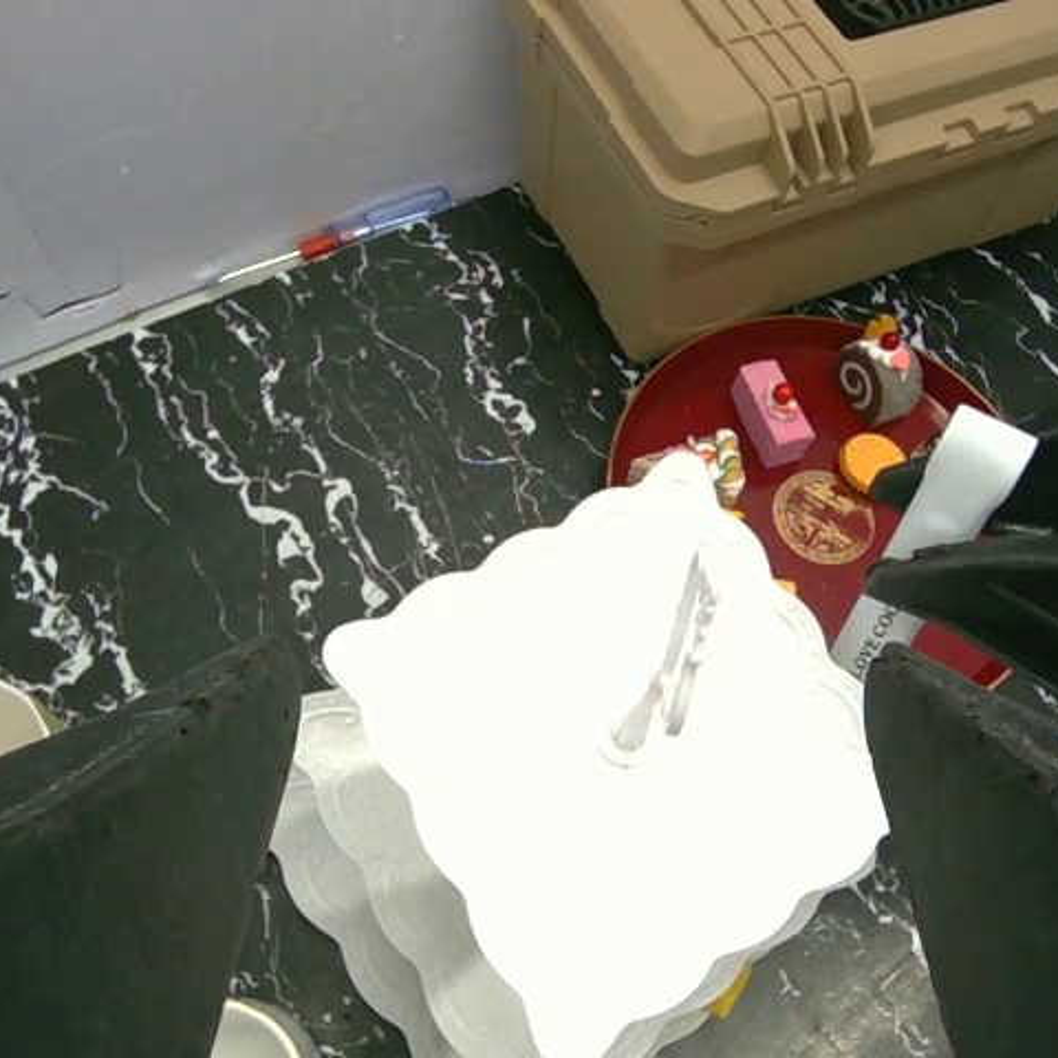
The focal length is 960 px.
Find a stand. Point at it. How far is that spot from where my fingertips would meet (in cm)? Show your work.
Where the fingertips would meet: at (578, 652), depth ≈ 14.9 cm
Stand: at (624, 772), depth ≈ 30.3 cm
Ahead = object depth - fingertip depth = 30.3 - 14.9 = 15.4 cm
Right of the fingertips ≈ 1.2 cm
Down from the fingertips ≈ 5.7 cm
Straight-line distance = √(ahead² + right² + down²) = √(15.4² + 1.2² + 5.7²) = 16.5 cm
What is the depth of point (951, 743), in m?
0.11
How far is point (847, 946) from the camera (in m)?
0.53
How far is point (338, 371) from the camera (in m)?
0.65
